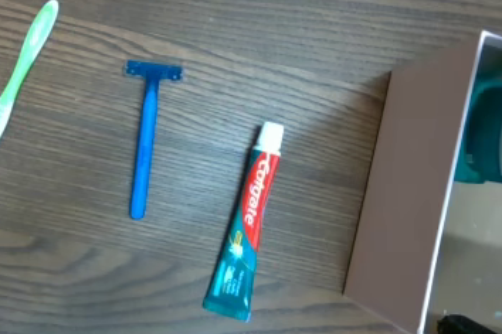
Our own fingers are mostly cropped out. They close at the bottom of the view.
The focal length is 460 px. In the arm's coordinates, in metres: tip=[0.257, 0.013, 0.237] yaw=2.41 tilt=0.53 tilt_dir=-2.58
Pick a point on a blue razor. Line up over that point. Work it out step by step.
Blue razor: pixel (156, 72)
Spot straight below the gripper: (158, 231)
Gap right in the image ≈ -0.004 m
Gap up in the image ≈ 0.115 m
Image right, in the arm's axes = (cos(yaw), sin(yaw)) = (cos(2.41), sin(2.41)) = (-0.744, 0.668)
Image up, in the arm's axes = (-sin(yaw), cos(yaw)) = (-0.668, -0.744)
Move = gap right × image right + gap up × image up = -0.004 × (-0.744, 0.668) + 0.115 × (-0.668, -0.744) = (-0.074, -0.088) m
Goal = tip + move = (0.257, 0.013) + (-0.074, -0.088) = (0.183, -0.075) m
Distance to move = √((-0.074)² + (-0.088)²) = 0.115 m
Lined up to begin with (within 0.02 m)? 0.115 ≥ 0.02, so no
